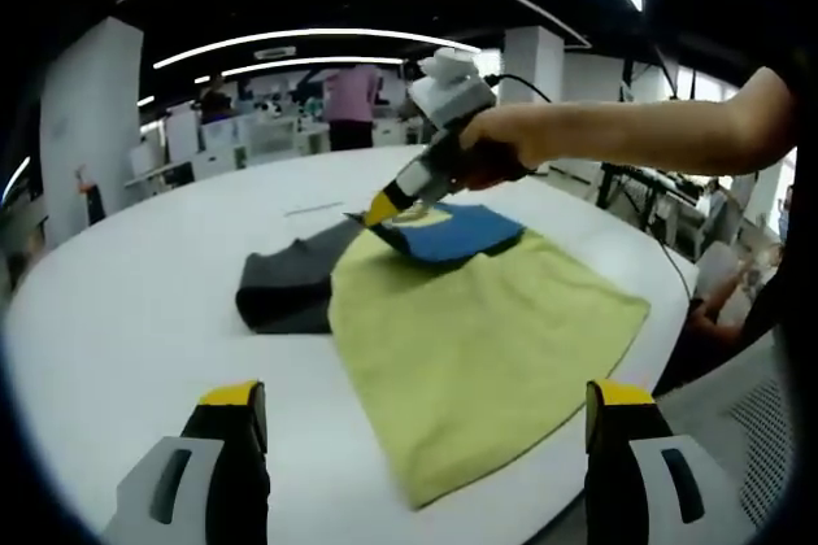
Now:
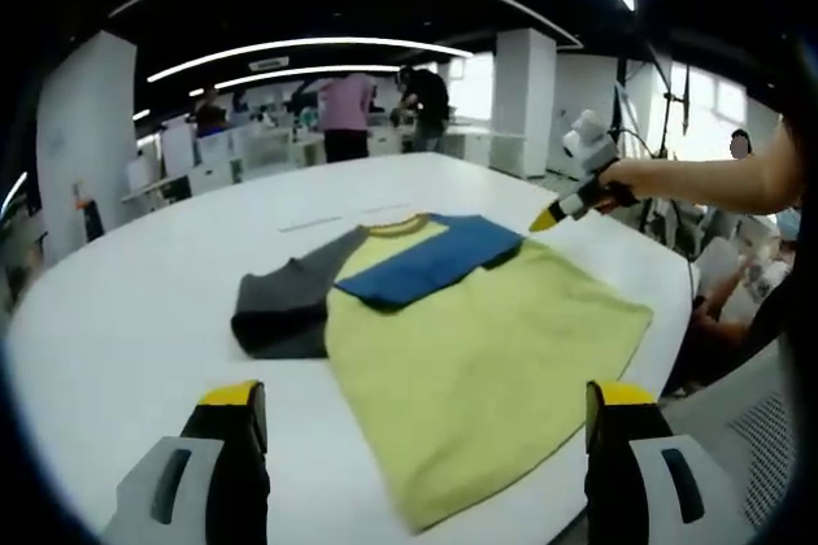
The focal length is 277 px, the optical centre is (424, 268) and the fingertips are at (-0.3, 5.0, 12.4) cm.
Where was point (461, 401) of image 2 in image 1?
[462, 380]
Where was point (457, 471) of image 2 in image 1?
[457, 449]
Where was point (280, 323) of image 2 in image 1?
[284, 299]
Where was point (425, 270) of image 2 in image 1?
[428, 254]
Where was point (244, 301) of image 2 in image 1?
[249, 278]
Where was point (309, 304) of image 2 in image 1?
[314, 282]
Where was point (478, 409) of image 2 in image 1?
[478, 388]
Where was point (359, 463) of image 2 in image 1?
[360, 438]
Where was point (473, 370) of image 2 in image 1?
[474, 351]
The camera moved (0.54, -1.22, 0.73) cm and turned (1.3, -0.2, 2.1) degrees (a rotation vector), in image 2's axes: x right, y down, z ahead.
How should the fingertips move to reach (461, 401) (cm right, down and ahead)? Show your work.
Same point in image 1: (462, 380)
Lens distortion: too large to triangulate
Estimated depth: about 20.4 cm
Right of the camera: about 3.0 cm
Down from the camera: about 10.8 cm
Offset = (right, down, depth) - fingertips = (3.0, 10.8, 20.4) - (-0.3, 5.0, 12.4) = (3.3, 5.8, 8.0) cm
If I closed now, would that point be between the fingertips? no
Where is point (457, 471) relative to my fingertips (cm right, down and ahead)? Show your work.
Same point in image 1: (457, 449)
Lens distortion: too large to triangulate
Estimated depth: about 15.1 cm
Right of the camera: about 2.3 cm
Down from the camera: about 14.0 cm
Offset = (right, down, depth) - fingertips = (2.3, 14.0, 15.1) - (-0.3, 5.0, 12.4) = (2.6, 9.0, 2.7) cm
If I closed now, would that point be between the fingertips? no
